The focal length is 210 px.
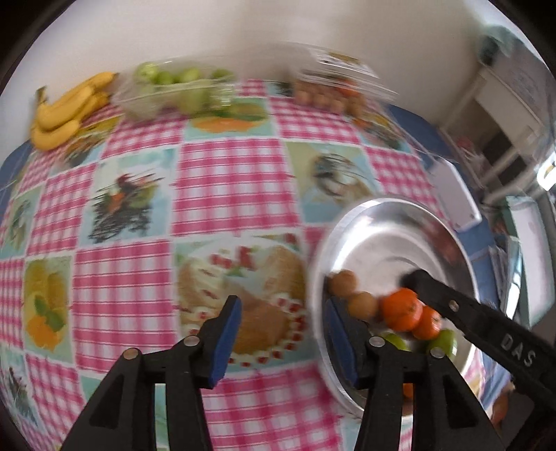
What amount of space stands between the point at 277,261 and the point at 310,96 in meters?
0.281

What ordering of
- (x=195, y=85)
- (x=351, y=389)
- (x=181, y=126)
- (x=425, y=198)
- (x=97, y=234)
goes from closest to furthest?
(x=351, y=389)
(x=97, y=234)
(x=195, y=85)
(x=181, y=126)
(x=425, y=198)

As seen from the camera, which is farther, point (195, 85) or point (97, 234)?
point (195, 85)

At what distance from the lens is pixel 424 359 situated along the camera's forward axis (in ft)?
0.206

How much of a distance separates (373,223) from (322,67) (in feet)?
0.776

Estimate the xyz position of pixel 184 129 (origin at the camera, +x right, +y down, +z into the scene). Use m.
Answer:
(-0.129, -0.152, 0.231)

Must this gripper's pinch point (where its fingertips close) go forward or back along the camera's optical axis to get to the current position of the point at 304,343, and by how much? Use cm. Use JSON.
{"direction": "forward", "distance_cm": 3.6}

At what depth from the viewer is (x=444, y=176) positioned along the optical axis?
267 mm

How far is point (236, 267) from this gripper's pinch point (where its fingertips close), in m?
0.066

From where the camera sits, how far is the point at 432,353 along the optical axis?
6.1 cm

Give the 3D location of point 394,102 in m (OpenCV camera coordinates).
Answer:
(0.281, -0.355, 0.393)

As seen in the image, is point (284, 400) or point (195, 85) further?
point (195, 85)

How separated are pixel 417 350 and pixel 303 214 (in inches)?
7.78

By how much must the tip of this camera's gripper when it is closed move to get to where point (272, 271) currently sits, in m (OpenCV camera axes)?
(-0.008, -0.011, 0.056)

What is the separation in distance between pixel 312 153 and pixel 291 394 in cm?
26.3

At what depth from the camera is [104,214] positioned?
0.172 m

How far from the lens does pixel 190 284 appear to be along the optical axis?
0.168 m

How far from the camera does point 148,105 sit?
7.71 inches

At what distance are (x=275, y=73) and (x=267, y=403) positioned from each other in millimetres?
490

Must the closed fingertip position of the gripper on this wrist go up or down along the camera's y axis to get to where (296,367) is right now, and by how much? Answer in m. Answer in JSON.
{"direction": "down", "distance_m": 0.068}

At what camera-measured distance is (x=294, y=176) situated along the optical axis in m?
0.231

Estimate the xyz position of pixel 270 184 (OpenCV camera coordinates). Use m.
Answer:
(-0.012, -0.063, 0.221)

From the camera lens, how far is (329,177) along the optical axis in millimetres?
241

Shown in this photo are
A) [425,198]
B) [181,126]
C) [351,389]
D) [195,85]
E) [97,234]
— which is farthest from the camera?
[425,198]

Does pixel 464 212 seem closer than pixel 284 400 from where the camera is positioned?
No

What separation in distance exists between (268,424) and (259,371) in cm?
5.3

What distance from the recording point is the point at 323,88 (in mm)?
302
